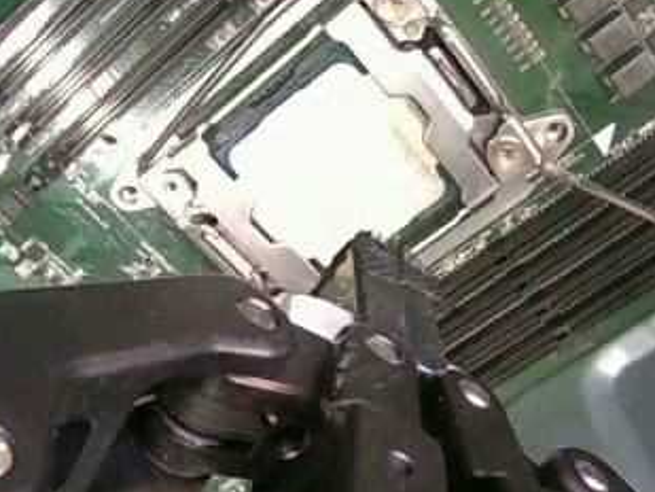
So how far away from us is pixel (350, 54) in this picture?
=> Roughly 20.0 cm.
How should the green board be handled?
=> Gently, by its edges.
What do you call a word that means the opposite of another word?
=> An antonym
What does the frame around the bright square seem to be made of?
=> It seems to be made of shiny metal.
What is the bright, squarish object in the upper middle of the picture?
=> It looks like a computer processor held in a metal frame.
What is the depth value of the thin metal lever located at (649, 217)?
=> Roughly 22.0 cm.
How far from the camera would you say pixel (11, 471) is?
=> Roughly 6.7 cm.
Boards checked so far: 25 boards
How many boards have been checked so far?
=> 25 boards
